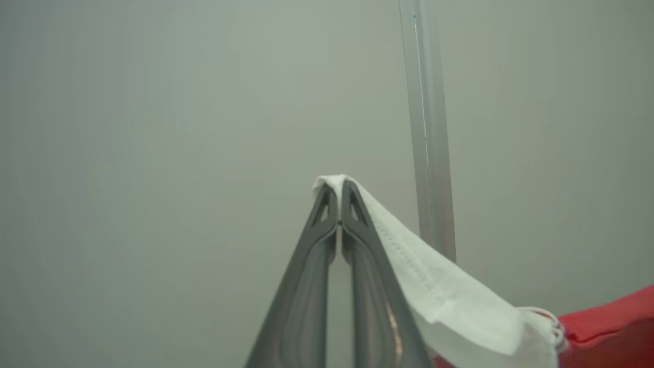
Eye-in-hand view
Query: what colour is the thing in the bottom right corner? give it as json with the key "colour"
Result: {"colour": "red"}
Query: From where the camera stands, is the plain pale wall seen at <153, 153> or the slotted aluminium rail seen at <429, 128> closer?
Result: the plain pale wall
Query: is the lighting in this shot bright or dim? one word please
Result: dim
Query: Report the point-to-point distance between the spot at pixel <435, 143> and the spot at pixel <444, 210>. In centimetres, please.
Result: 13.4 cm
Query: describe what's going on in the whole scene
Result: a dark gripper reaches up from the bottom of the frame, with its tips closed on a piece of thin white fabric that stretches down to the right. something red sits in the lower right corner, and a metal strip runs down a plain greyish background.
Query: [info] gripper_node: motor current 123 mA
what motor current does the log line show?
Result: 123 mA
